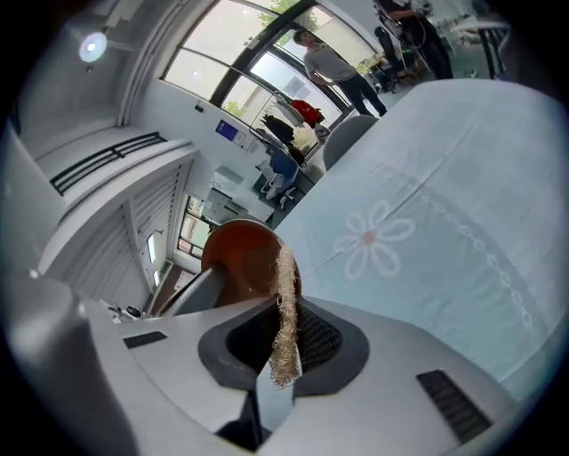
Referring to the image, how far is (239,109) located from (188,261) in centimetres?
538.6

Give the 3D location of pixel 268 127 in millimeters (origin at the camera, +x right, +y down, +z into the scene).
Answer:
(-409, -2123, 2410)

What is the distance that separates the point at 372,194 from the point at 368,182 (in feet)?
0.148

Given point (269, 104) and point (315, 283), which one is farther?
point (269, 104)

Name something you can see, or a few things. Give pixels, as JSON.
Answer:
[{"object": "bowl", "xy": [245, 259]}]

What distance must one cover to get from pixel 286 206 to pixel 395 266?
2.610 m

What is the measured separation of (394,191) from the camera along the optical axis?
21.6cm

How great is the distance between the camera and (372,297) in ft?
0.559

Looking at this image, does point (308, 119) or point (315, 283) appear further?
point (308, 119)

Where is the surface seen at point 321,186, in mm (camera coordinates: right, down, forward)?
(119, -149, 452)

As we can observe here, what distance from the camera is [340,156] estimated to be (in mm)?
447

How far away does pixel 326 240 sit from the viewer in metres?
0.314

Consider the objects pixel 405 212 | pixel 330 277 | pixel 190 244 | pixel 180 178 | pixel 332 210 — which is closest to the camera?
pixel 405 212

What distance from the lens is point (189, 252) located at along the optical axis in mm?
4597

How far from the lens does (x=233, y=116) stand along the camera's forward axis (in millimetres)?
2398

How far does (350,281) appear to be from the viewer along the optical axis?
214 millimetres

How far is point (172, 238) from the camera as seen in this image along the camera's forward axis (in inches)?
156.91

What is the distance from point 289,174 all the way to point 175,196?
3371 millimetres
